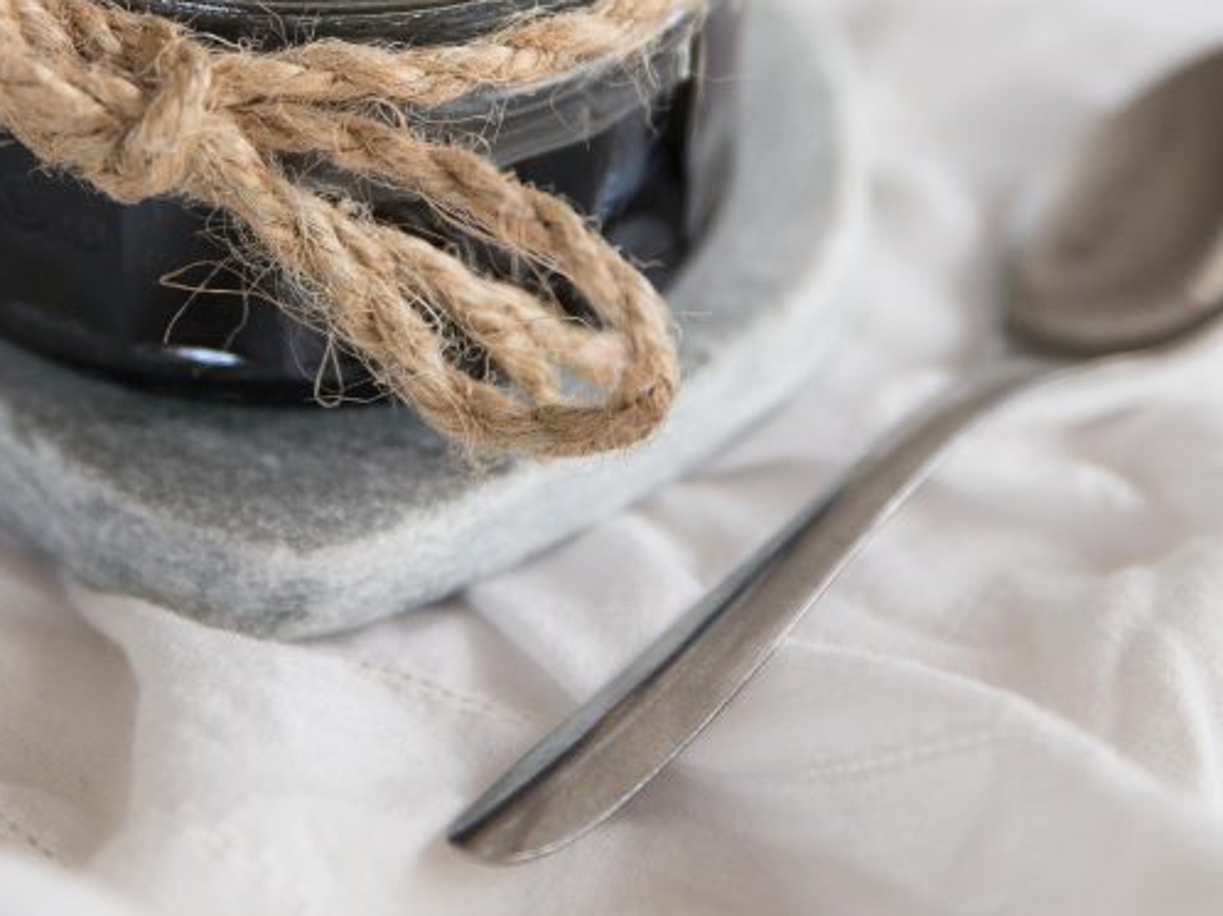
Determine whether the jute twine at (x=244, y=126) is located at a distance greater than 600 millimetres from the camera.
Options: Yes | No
No
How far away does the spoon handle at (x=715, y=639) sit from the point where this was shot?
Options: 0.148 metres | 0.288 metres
0.288 metres
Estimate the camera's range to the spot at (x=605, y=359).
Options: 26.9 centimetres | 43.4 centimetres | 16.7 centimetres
26.9 centimetres
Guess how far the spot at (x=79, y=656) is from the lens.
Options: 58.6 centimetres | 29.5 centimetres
29.5 centimetres
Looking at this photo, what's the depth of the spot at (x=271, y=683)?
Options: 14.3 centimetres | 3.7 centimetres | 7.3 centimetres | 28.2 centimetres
28.2 centimetres
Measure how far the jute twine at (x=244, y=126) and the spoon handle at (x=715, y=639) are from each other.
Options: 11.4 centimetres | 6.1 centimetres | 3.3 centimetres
6.1 centimetres
